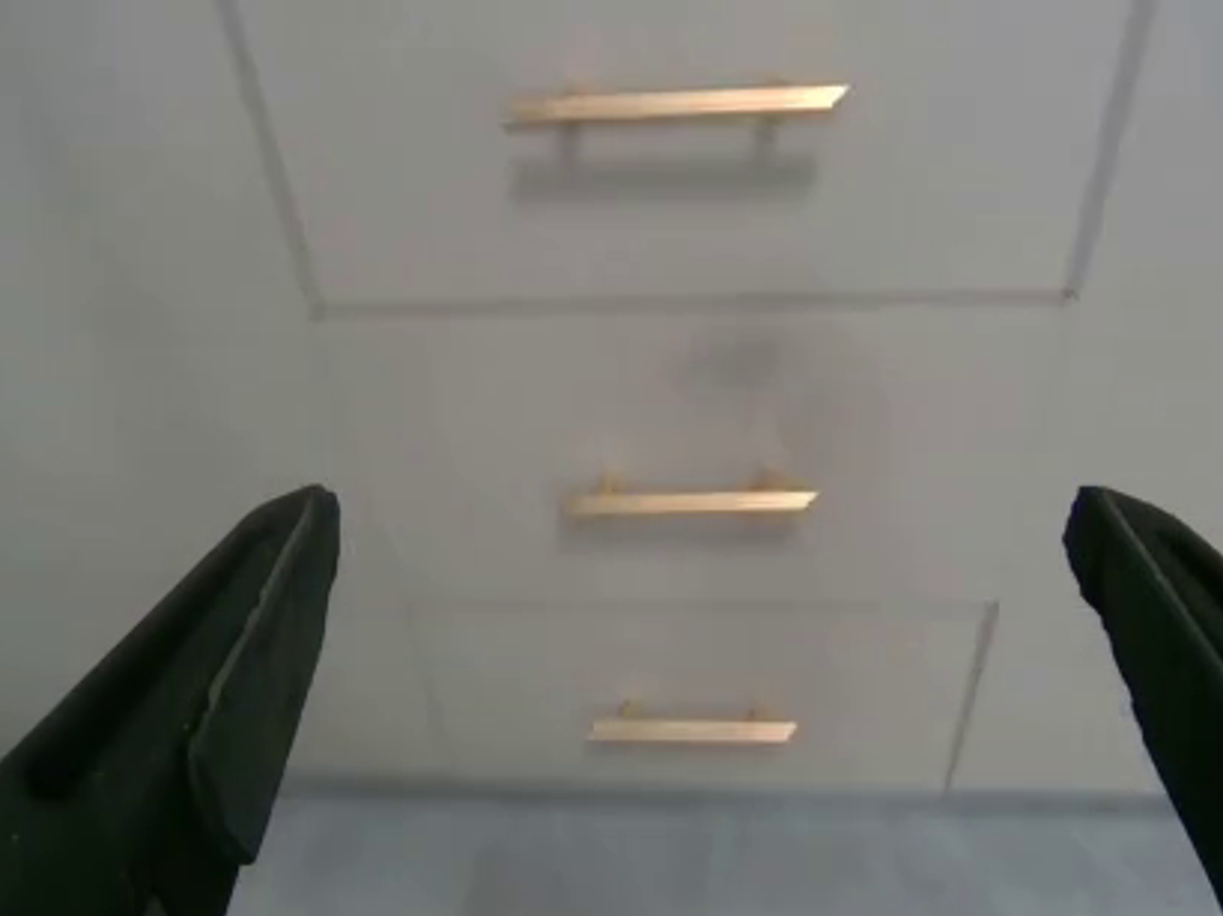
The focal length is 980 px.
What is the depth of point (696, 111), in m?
0.420
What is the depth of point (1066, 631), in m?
0.636
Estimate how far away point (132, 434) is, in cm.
58.7
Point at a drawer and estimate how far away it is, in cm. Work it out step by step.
Position in the image: (911, 192)
Endpoints: (281, 152), (1093, 152)
Size in the image = 1093 - 281 = 812 px
Actual size: about 37.7 cm
Distance from the camera = focal length * actual size / size in the image = 980 * 37.7 / 812 = 45.5 cm
